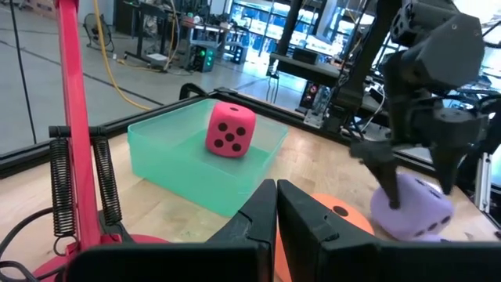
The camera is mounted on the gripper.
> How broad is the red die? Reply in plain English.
Looks like 7.8 cm.
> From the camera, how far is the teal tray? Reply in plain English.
Around 31.3 cm.
